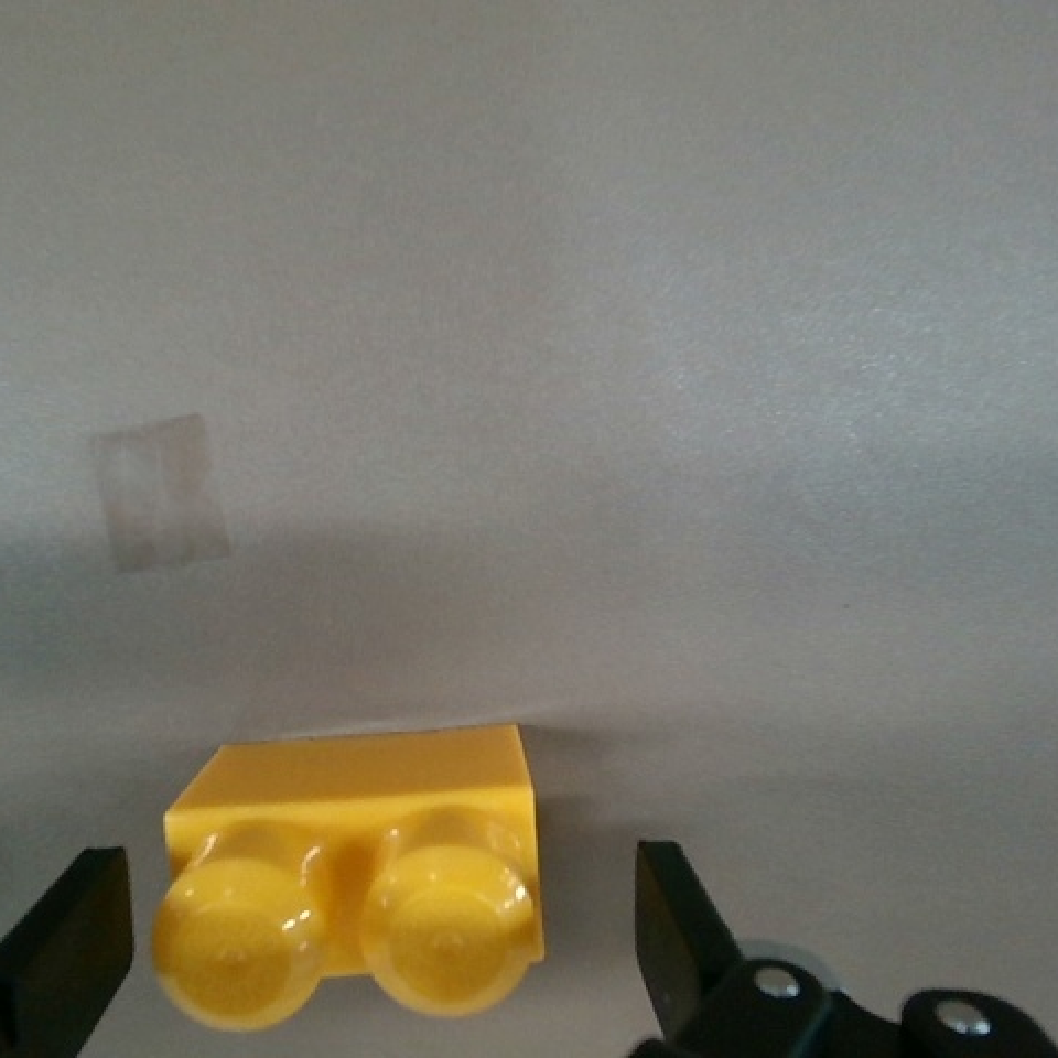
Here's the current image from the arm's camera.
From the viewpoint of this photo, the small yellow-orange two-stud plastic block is fourteen centimetres away.
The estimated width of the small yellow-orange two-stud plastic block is six centimetres.
